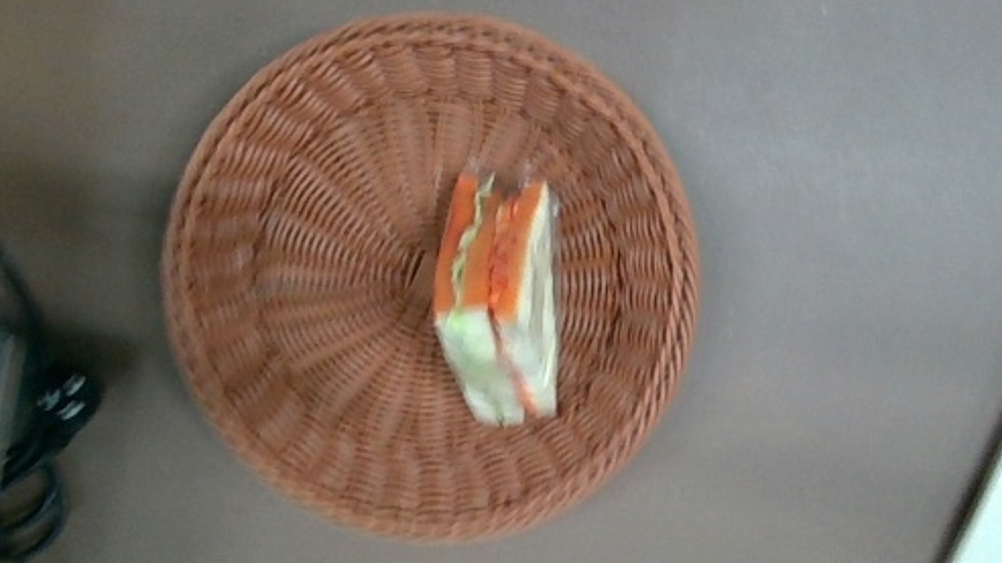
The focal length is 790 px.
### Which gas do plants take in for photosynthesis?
Carbon dioxide

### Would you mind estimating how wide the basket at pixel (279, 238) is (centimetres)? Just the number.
28.9

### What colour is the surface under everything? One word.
Grey

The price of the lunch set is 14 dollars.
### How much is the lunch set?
14 dollars

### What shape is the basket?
The basket is round.

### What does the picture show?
A wrapped sandwich sits in a round brown woven basket on a grey surface, with a black cable off to the left.

